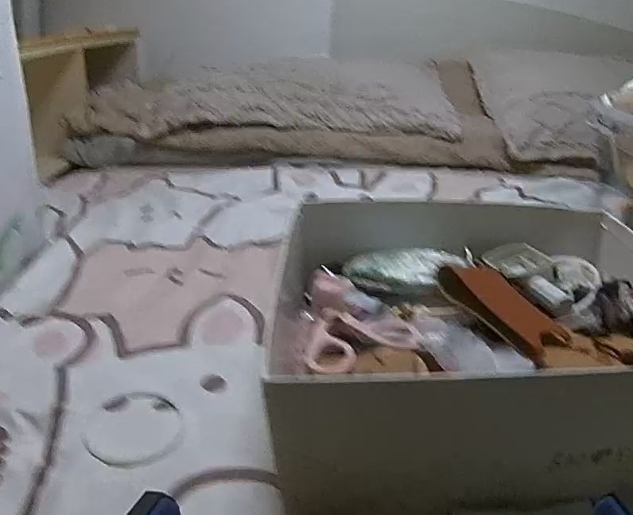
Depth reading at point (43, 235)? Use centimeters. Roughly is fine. ~61cm
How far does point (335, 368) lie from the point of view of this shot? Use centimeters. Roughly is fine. ~29cm
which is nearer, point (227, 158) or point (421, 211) point (421, 211)
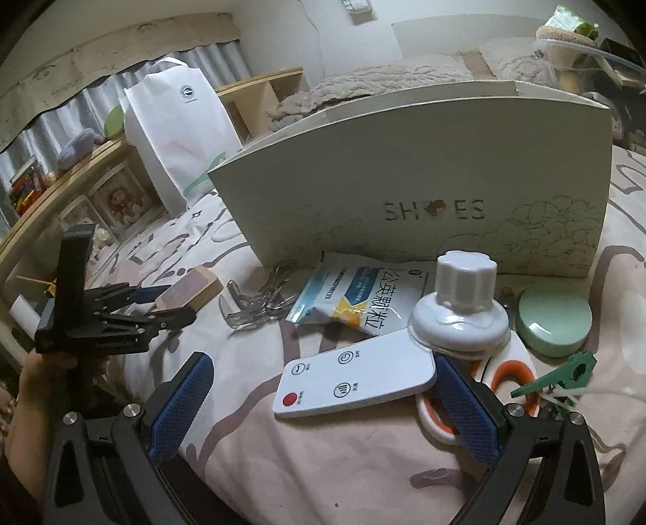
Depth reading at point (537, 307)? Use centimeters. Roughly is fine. ~10cm
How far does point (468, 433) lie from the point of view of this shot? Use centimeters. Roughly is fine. ~7cm
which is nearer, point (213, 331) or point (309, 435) point (309, 435)
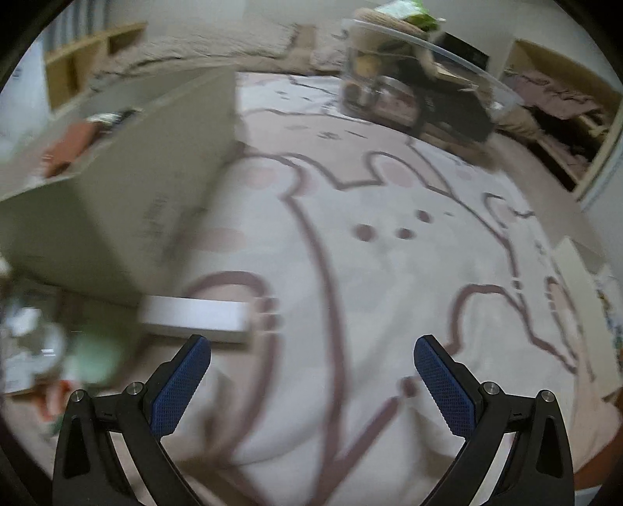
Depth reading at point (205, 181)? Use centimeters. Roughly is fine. ~20cm
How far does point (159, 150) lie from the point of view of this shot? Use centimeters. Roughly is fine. ~11cm
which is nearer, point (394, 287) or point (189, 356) point (189, 356)
